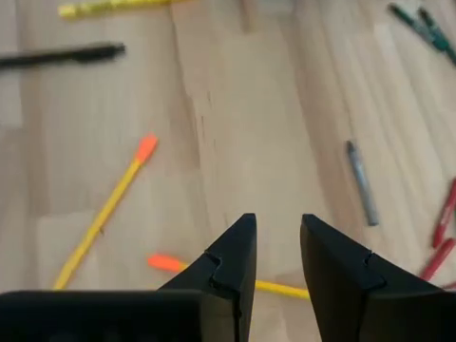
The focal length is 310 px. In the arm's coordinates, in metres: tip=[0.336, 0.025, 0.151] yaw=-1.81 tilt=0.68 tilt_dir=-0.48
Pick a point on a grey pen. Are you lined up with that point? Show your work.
Grey pen: pixel (352, 151)
Going straight down, the gripper lands at: (229, 250)
Error right in the picture ~ 0.122 m
Error up in the picture ~ 0.098 m
Picture right, in the arm's axes = (cos(yaw), sin(yaw)) = (cos(-1.81), sin(-1.81)) = (-0.237, -0.972)
Picture up, in the arm's axes = (-sin(yaw), cos(yaw)) = (0.972, -0.237)
Move = error right * picture right + error up * picture up = 0.122 * (-0.237, -0.972) + 0.098 * (0.972, -0.237) = (0.066, -0.142) m
Goal = tip + move = (0.336, 0.025) + (0.066, -0.142) = (0.402, -0.117) m
Distance to move = sqrt(0.066**2 + (-0.142)**2) = 0.157 m
Lined up (within 0.02 m)? 0.157 >= 0.02, so no
